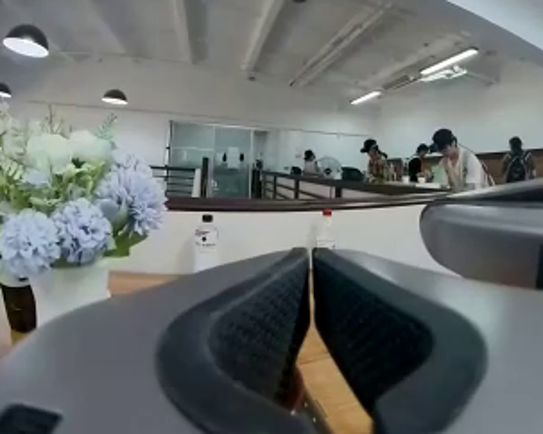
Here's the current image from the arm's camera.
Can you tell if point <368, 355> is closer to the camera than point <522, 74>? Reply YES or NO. YES.
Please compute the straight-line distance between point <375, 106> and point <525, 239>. 6.00m.
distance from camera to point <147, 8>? 2.97m.
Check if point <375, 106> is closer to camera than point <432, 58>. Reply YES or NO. NO.
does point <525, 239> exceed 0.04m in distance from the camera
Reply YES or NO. YES.
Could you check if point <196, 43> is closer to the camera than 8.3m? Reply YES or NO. YES.
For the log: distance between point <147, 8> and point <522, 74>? 6.16m.
